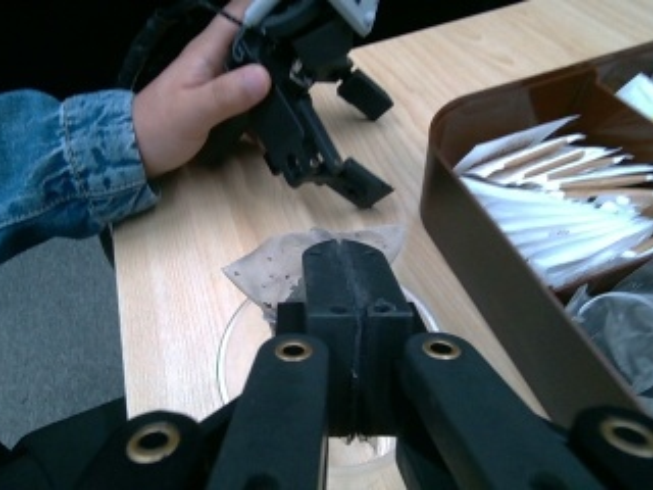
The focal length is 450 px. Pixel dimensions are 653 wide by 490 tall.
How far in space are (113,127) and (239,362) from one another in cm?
15.9

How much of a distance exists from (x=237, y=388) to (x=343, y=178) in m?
0.14

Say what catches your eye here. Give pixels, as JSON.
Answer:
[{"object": "clear cup", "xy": [229, 354]}, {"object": "brownish mesh tea bag", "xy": [278, 264]}]

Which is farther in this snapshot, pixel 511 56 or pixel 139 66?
pixel 511 56

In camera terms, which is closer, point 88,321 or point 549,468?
point 549,468

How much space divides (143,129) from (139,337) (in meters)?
0.12

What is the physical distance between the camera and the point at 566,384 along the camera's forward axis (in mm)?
189

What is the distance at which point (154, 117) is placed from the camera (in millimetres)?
261

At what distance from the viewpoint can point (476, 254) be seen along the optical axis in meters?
0.23

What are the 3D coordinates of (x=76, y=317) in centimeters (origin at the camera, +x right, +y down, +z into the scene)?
(-61.3, 17.8, 104.9)

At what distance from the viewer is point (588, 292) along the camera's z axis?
201 millimetres

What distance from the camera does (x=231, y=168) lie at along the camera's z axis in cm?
33.4

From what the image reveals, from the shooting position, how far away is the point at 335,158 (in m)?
0.26

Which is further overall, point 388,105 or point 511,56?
point 511,56

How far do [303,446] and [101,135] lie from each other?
0.854ft

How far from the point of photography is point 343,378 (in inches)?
3.22

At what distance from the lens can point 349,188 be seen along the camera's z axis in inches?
11.02

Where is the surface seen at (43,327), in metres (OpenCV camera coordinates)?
(-0.690, 0.202, 1.038)
